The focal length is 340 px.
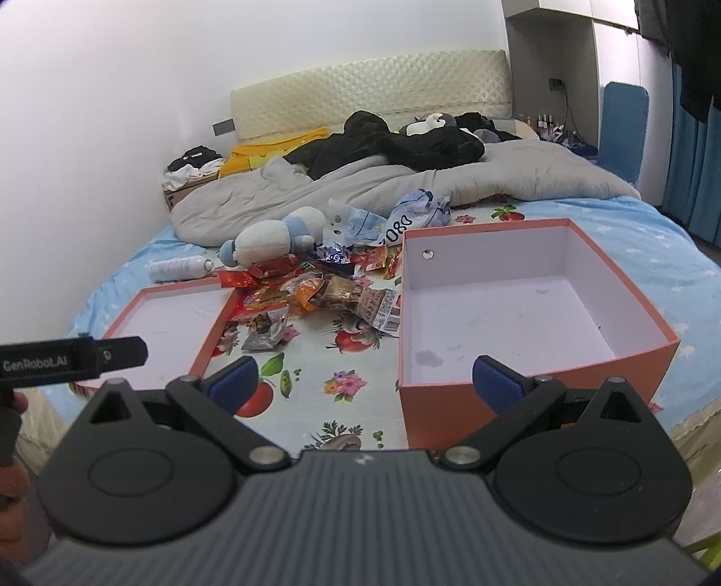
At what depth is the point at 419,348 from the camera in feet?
1.580

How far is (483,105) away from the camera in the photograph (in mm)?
1830

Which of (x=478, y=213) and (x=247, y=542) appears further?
(x=478, y=213)

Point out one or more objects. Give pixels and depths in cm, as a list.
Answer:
- deep orange box [531,316]: 49.4 cm

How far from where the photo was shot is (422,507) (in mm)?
43

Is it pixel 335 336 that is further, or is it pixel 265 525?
pixel 335 336

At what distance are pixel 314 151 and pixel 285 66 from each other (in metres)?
1.065

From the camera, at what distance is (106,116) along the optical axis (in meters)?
1.271

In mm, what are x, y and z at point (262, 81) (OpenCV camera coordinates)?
(-699, -1325, 1886)

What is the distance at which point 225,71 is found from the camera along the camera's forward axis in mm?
1839

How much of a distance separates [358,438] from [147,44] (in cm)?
254.4

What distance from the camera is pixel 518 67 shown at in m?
1.685

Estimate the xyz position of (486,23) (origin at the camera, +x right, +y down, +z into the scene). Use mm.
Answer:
(780, -1650, 1590)

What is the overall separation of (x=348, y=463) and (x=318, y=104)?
217.0 centimetres

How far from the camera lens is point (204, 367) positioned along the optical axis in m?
0.507

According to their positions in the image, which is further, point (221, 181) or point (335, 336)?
point (221, 181)

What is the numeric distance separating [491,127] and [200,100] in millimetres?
1955

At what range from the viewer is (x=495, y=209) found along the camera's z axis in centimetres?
84.8
